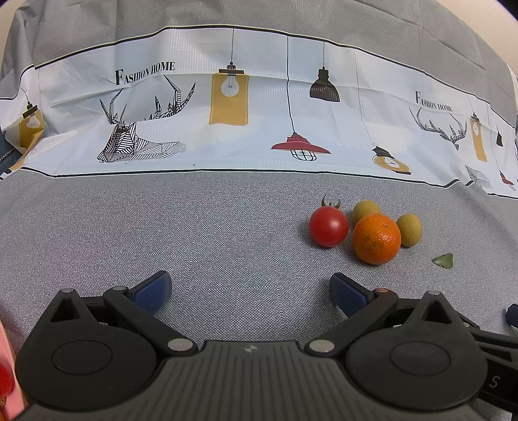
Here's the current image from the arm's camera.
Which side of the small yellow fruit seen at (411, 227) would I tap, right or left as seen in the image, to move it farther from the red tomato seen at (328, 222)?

Left.

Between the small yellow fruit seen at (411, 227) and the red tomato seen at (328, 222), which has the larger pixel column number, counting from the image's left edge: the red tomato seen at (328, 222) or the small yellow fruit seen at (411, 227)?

The small yellow fruit.

